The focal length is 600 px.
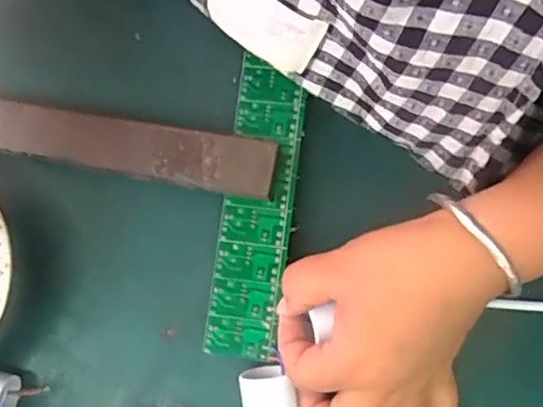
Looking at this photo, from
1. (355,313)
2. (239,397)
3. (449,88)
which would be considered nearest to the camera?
(449,88)

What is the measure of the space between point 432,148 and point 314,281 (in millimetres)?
88

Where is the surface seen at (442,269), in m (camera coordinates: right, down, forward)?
(0.078, 0.030, 0.274)

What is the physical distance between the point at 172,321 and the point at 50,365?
7.4 centimetres

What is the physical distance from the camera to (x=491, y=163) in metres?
0.298

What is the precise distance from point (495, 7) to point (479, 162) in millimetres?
95

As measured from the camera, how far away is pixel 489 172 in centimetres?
30.2

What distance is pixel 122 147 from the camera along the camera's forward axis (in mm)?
332

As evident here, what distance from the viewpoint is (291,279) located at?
11.99 inches

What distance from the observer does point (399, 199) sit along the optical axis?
0.355m

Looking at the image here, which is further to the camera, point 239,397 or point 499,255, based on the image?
point 239,397

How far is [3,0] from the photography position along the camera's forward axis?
1.263ft

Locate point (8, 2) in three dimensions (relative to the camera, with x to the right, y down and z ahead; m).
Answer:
(-0.171, -0.131, 0.386)

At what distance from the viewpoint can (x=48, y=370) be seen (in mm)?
340

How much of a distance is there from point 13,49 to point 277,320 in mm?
238

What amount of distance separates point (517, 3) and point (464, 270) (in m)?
0.116

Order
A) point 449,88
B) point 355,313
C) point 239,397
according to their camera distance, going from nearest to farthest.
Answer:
point 449,88
point 355,313
point 239,397

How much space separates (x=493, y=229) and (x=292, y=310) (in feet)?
0.347

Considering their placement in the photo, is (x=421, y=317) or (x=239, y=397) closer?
(x=421, y=317)

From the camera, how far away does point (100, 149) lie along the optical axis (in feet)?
1.092

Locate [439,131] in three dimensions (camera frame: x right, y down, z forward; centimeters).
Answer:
(7.8, -3.4, 28.3)

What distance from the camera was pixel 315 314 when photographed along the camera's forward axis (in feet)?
1.003

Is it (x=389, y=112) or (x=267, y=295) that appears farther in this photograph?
(x=267, y=295)
